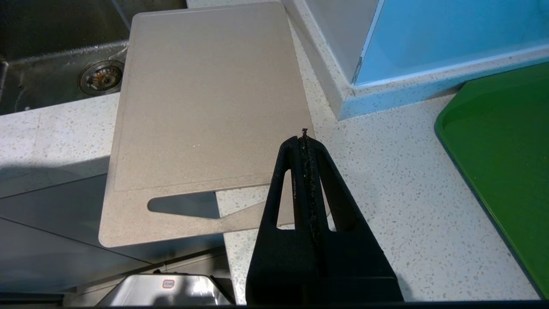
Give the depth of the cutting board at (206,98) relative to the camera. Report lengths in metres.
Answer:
The cutting board at (206,98) sits about 0.364 metres away.
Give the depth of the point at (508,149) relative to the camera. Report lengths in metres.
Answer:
The point at (508,149) sits about 0.322 metres away.
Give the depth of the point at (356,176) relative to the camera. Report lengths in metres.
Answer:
The point at (356,176) sits about 0.312 metres away.
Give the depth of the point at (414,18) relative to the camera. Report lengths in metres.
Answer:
The point at (414,18) sits about 0.249 metres away.
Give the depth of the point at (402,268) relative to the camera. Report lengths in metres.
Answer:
The point at (402,268) sits about 0.264 metres away.
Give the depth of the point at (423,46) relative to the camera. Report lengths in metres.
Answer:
The point at (423,46) sits about 0.287 metres away.
